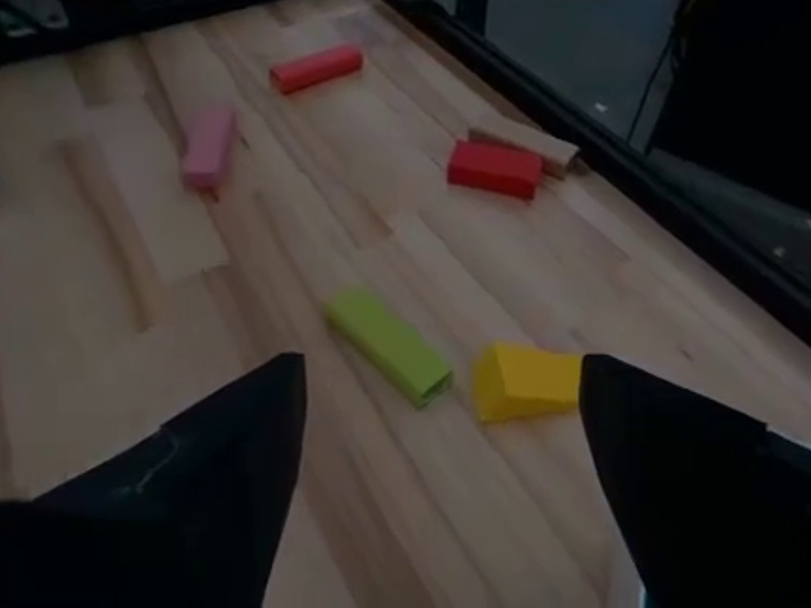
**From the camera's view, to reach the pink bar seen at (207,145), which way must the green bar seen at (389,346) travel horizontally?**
Left

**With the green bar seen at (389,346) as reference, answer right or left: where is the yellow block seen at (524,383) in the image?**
Right

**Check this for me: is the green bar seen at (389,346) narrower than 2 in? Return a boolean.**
True

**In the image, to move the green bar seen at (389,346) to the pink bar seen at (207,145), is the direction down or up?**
Up

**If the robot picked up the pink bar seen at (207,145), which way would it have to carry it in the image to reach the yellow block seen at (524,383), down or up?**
Down

